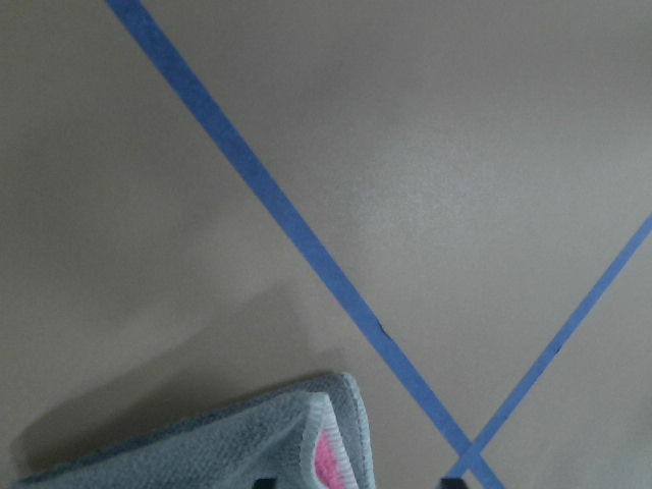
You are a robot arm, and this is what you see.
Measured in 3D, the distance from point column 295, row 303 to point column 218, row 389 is 5 cm.
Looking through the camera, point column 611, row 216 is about 29 cm away.
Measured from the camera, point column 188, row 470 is 17 cm away.
